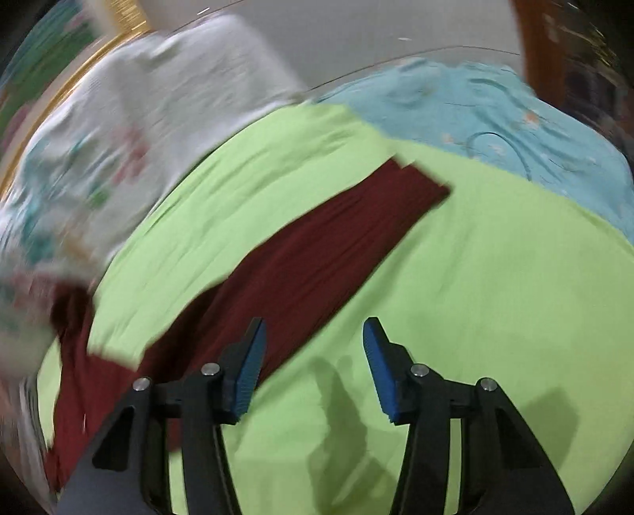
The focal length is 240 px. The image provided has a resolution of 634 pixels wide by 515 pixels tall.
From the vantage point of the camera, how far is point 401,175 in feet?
0.655

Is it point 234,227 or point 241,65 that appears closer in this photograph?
point 234,227

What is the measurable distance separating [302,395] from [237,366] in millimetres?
77

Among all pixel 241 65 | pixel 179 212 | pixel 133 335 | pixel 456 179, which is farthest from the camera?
pixel 241 65

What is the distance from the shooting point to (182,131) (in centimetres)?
40.9

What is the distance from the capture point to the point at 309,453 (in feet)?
0.372

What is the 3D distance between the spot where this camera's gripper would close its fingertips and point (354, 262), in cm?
5.9

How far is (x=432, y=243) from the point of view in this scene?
153 mm

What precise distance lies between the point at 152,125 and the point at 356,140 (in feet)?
1.402

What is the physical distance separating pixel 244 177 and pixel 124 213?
0.322 m

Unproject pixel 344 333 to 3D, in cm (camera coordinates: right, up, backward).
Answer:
(2.0, -4.7, -14.8)

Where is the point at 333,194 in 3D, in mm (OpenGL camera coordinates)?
(20, 61, -227)

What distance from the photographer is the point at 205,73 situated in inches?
14.73

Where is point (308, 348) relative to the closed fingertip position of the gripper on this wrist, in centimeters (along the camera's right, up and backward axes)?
(-0.4, -2.3, -2.3)

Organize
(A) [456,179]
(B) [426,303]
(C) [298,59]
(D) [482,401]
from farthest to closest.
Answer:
1. (C) [298,59]
2. (A) [456,179]
3. (B) [426,303]
4. (D) [482,401]

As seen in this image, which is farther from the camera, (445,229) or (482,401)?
(445,229)

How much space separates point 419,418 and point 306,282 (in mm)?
132

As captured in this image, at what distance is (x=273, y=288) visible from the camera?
185 millimetres

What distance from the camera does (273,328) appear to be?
0.168 metres

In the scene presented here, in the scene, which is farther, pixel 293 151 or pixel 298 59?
pixel 298 59

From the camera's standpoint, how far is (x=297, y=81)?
46.5cm

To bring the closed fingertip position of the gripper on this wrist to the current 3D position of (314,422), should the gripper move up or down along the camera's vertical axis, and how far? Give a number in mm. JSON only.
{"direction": "down", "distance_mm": 63}

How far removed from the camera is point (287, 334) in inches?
6.30

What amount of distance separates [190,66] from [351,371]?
23.88 inches

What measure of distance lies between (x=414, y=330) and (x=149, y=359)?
233mm

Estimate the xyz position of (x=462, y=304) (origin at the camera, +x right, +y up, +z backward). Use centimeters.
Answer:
(8.9, -2.7, -12.2)

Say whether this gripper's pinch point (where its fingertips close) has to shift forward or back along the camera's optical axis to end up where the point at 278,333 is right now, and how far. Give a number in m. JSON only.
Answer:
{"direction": "forward", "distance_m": 0.034}
